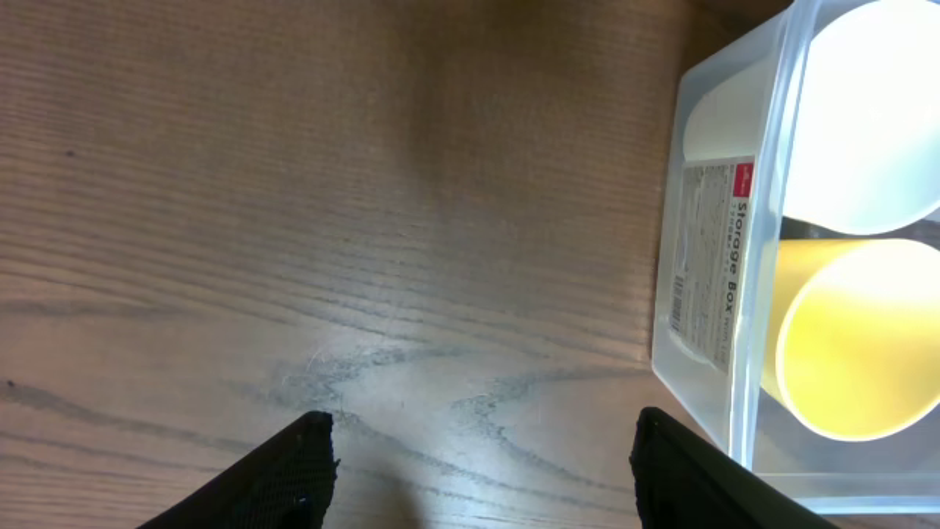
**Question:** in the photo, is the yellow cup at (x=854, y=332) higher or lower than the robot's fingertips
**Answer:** higher

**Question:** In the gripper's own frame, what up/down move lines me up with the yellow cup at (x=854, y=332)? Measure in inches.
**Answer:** down: 1.7

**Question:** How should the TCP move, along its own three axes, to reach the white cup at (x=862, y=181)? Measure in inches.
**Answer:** right: 5.6, up: 0.9 and forward: 3.9

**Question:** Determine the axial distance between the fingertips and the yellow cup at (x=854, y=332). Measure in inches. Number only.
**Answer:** 3.9

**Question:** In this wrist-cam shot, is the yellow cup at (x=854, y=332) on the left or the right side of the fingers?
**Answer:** right

